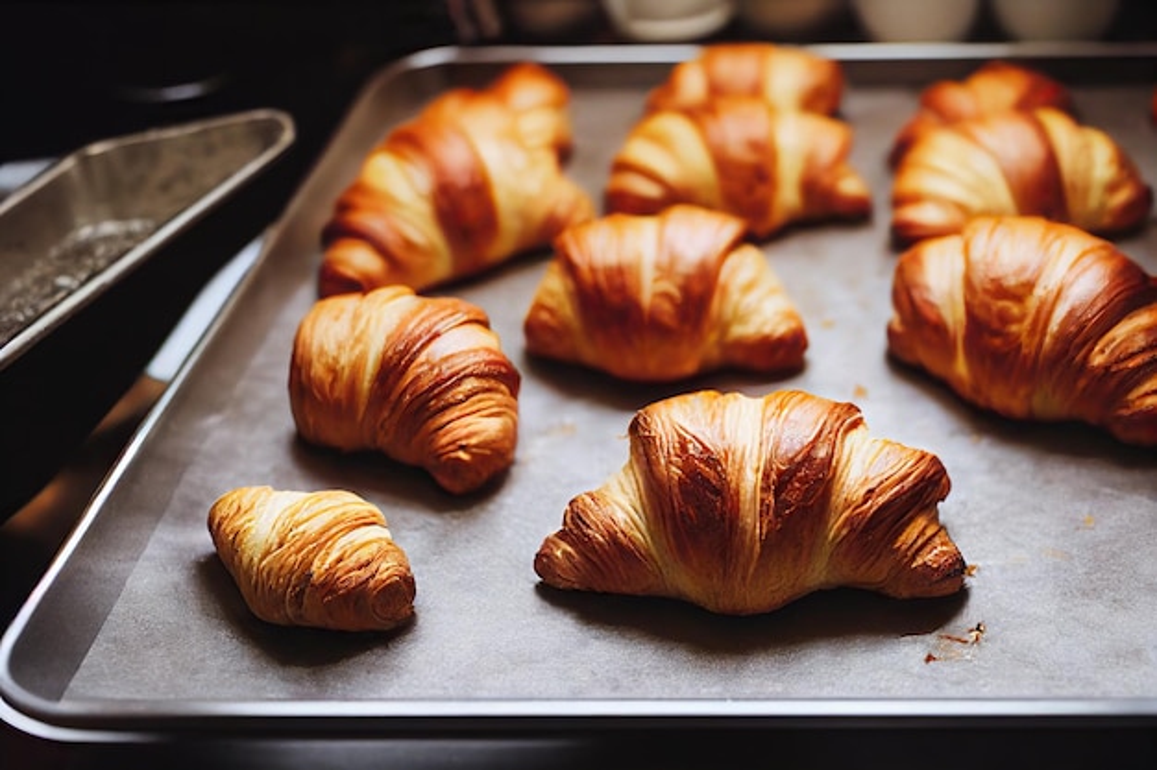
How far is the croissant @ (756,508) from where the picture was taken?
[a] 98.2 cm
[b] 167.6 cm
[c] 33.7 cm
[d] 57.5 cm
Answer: [d] 57.5 cm
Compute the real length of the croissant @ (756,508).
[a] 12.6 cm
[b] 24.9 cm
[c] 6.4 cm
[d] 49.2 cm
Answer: [a] 12.6 cm
